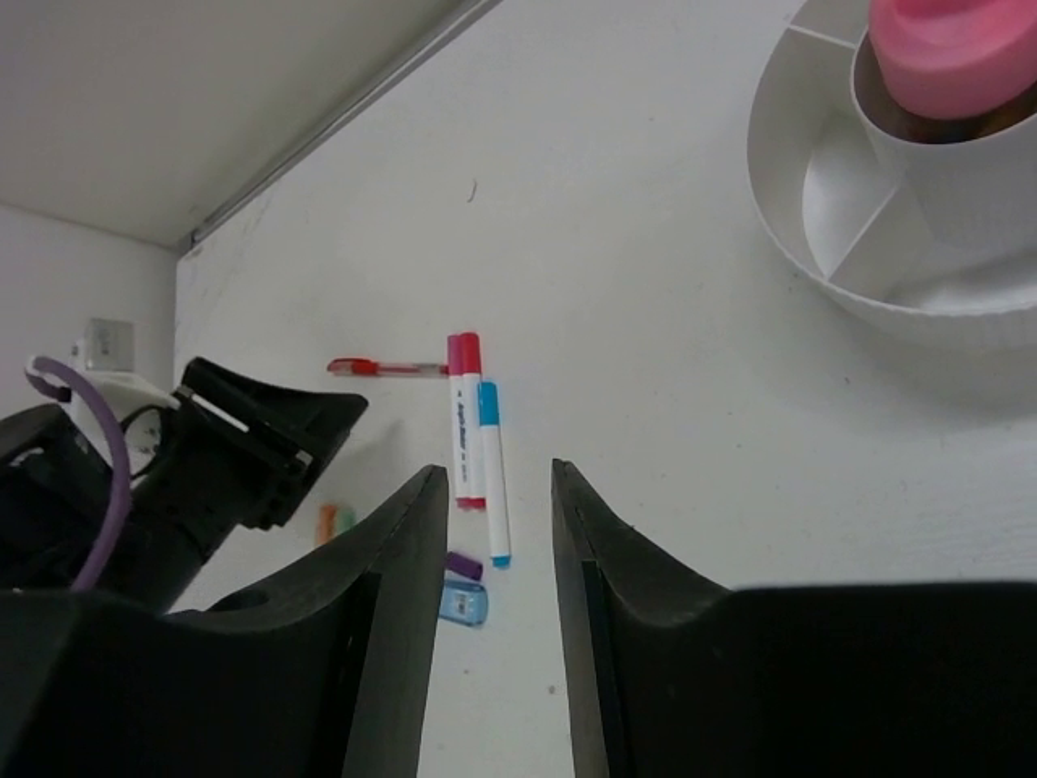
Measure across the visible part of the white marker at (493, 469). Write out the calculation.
Real span ~ 12.4 cm
Edge pixels: (486, 381), (502, 568)
Span in pixels = sqrt((502 - 486)**2 + (568 - 381)**2) = 188 px
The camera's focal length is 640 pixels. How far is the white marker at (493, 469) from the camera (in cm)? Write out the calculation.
Depth = focal length * real span / span in pixels = 640 * 12.4 / 188 = 42.2 cm
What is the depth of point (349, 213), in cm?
57.9
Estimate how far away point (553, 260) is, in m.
0.422
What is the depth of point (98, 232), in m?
0.790
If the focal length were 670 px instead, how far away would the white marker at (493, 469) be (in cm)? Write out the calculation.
Depth = focal length * real span / span in pixels = 670 * 12.4 / 188 = 44.2 cm
